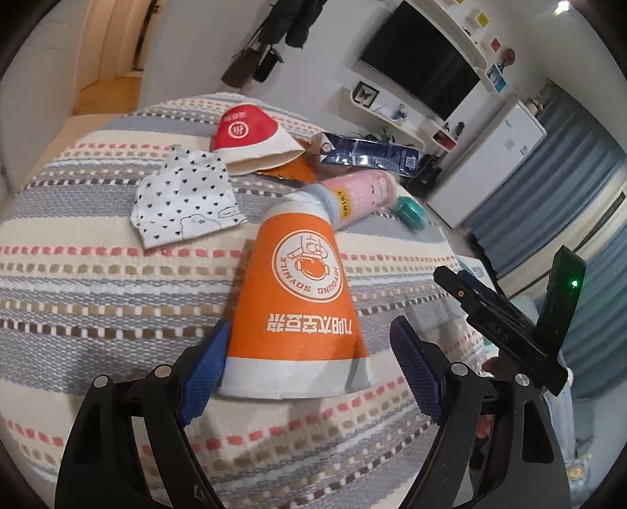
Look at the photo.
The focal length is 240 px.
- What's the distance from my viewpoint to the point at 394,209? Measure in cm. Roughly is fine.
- About 33 centimetres
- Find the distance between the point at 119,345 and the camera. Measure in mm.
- About 99 millimetres
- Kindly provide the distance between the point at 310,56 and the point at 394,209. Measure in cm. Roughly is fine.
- About 153 centimetres
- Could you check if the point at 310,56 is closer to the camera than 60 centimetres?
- No
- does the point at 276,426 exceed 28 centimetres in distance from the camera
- No
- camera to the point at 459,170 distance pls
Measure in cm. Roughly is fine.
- About 209 centimetres
